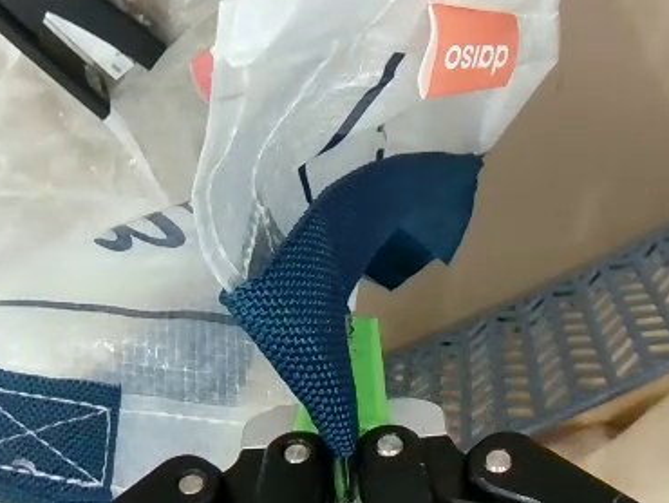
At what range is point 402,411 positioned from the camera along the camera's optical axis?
4.75 inches

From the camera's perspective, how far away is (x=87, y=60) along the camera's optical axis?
31.3cm

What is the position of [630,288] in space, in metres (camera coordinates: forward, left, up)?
(0.326, -0.157, -0.021)

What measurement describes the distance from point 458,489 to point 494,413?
212 millimetres

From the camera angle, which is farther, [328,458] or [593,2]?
[593,2]

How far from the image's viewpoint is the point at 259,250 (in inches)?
5.01

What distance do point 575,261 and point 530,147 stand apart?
75 mm

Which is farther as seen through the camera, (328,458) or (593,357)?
(593,357)

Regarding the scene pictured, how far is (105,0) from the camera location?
0.937ft

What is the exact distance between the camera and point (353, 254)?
0.130 metres

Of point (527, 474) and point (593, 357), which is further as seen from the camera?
point (593, 357)

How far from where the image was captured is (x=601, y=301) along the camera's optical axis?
0.332 metres

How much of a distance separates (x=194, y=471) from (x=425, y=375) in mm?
279

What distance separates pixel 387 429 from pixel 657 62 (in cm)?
29.5

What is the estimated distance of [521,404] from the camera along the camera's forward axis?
0.296 metres

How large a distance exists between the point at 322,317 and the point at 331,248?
1.4 cm

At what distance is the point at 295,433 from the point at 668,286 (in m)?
0.263

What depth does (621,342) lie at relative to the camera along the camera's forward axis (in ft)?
0.961

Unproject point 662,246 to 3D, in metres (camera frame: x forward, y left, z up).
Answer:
(0.340, -0.185, 0.000)

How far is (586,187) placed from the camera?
351 millimetres

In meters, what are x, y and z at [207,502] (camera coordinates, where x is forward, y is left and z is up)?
(0.095, 0.019, -0.039)
